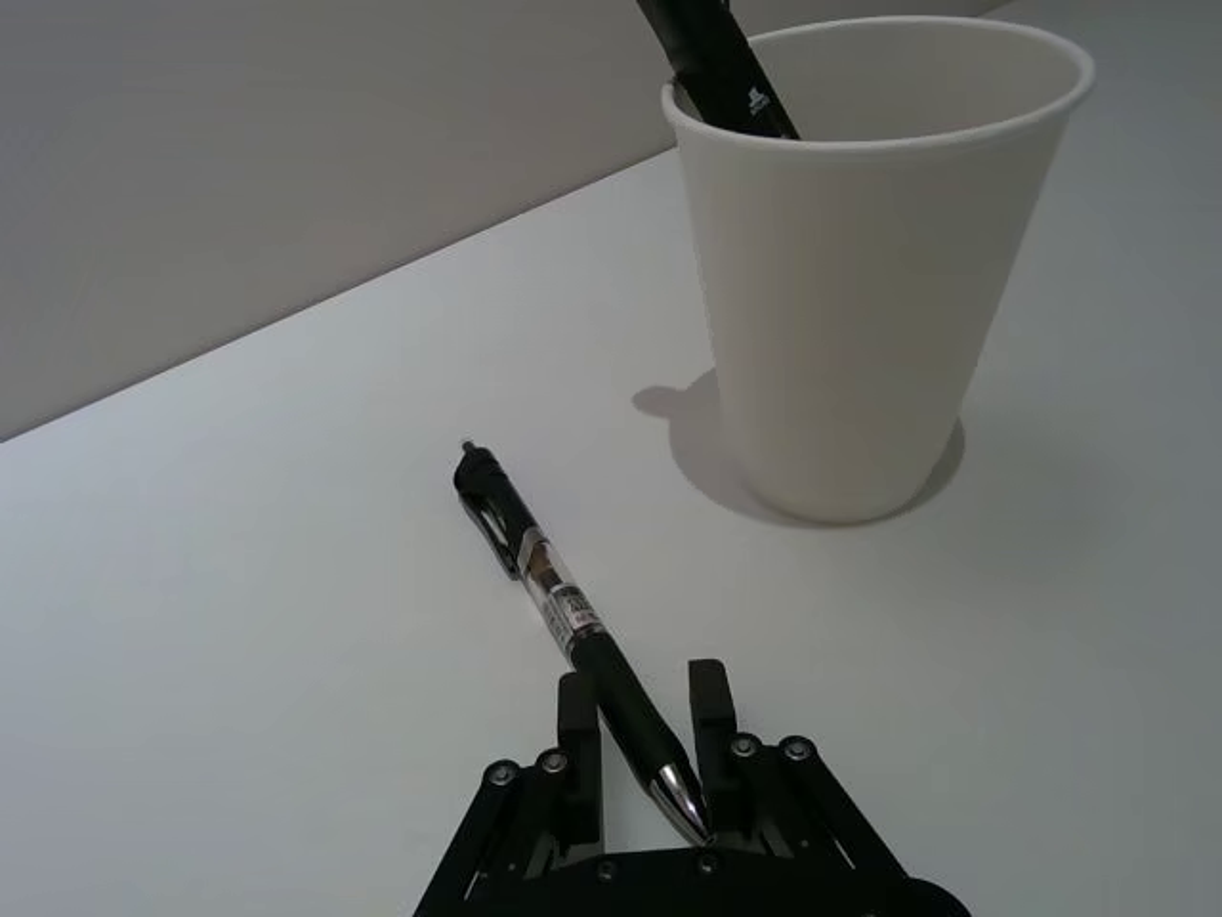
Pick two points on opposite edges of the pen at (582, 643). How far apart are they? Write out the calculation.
Physical size ≈ 1.3 cm
Edge pixels: (565, 655), (604, 630)
Size in pixels = √((604 - 565)² + (655 - 630)²) = 46 px
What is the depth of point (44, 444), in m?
0.291
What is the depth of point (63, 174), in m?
0.269
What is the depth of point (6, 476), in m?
0.278
